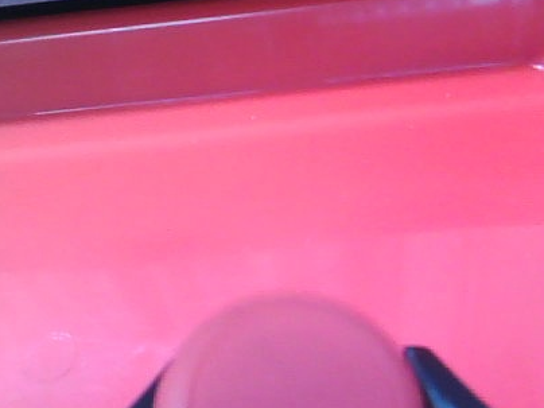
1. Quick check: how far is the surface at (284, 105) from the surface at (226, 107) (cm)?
2.2 cm
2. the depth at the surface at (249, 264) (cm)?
20.4 cm
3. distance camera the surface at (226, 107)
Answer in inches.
9.7 in
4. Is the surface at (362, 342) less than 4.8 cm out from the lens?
nope
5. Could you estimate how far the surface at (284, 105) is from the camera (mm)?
245 mm
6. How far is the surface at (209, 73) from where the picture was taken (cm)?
24.4 cm
